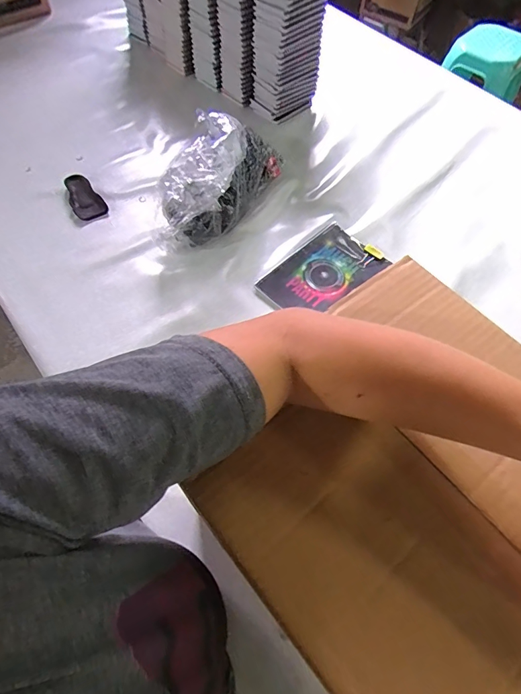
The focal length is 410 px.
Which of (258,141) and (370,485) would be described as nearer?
(370,485)

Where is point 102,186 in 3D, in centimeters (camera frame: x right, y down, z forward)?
(-32.2, -32.6, 82.7)

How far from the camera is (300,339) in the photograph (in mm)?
255

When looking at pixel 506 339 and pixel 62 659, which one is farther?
pixel 506 339

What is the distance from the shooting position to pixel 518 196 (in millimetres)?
849

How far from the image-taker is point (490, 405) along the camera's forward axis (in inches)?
8.76

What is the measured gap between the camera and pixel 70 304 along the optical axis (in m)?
0.719

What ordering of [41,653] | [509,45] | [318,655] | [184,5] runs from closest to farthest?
[41,653] → [318,655] → [184,5] → [509,45]

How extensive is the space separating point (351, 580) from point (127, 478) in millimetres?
157

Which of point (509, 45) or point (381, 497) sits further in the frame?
point (509, 45)

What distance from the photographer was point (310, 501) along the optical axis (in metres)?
0.268

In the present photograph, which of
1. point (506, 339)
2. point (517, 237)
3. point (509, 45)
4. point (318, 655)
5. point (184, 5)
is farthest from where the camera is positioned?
point (509, 45)

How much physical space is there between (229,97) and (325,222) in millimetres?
446

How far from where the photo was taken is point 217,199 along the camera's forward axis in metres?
0.689

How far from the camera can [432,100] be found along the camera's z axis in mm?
994

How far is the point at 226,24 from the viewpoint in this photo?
2.777 feet

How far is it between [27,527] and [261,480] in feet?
0.502

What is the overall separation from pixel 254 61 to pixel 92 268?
57.4 centimetres

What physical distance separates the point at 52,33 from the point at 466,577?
134.8cm

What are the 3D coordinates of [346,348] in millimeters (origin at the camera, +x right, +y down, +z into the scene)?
(52, 1, 246)

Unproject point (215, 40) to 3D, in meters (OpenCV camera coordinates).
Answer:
(-0.101, -0.684, 0.905)

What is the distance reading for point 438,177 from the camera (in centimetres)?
86.8

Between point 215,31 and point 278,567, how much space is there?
105.2cm
